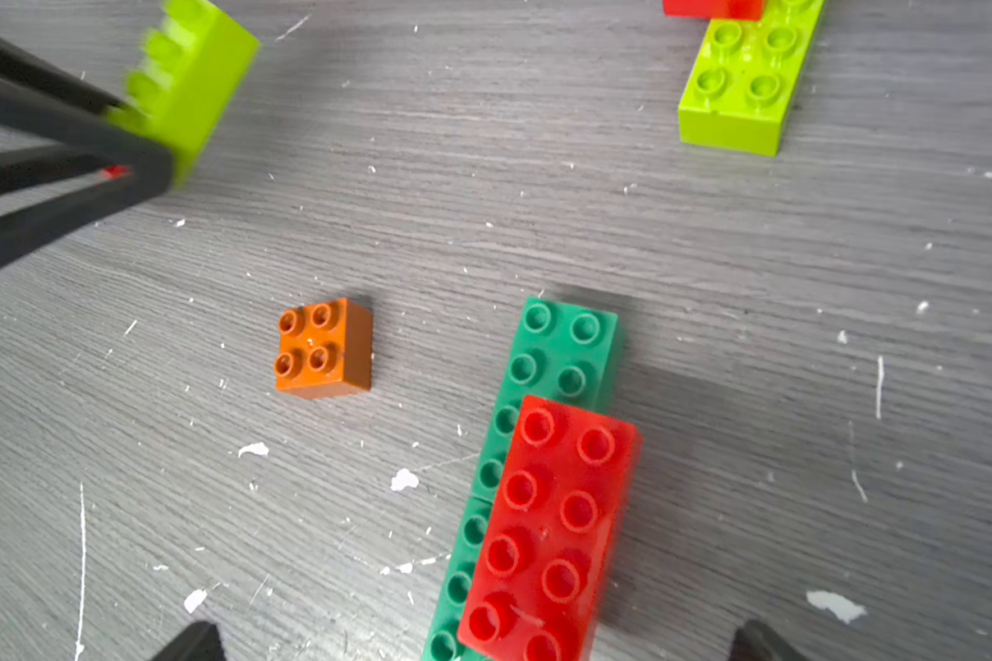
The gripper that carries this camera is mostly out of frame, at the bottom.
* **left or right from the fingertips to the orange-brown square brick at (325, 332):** left
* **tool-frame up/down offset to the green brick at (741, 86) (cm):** 7.5 up
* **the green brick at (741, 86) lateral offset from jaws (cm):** 7.9 to the right
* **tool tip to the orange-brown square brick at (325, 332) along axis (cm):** 12.9
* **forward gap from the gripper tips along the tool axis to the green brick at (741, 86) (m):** 0.126
